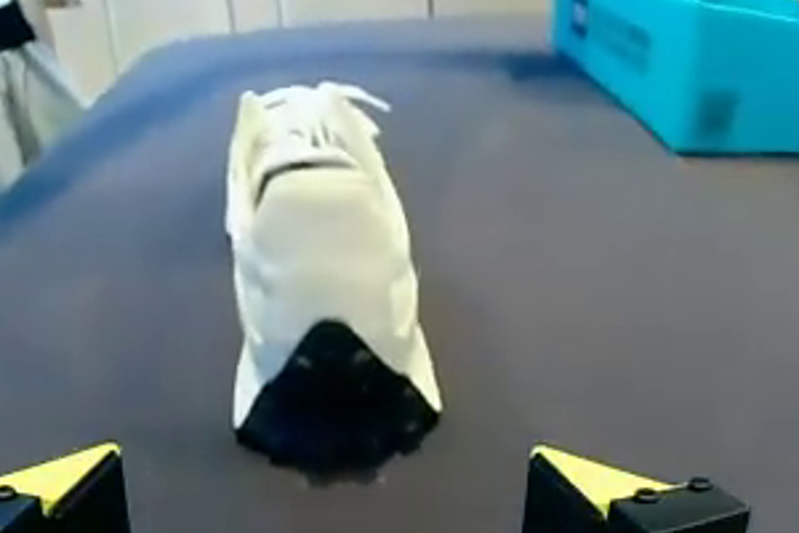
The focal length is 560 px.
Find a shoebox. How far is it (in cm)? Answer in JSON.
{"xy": [731, 65], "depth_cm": 37.5}
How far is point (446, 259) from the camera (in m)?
0.341
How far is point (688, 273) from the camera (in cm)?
30.2
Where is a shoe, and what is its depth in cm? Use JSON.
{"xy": [334, 395], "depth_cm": 20.1}
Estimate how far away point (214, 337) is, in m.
0.303
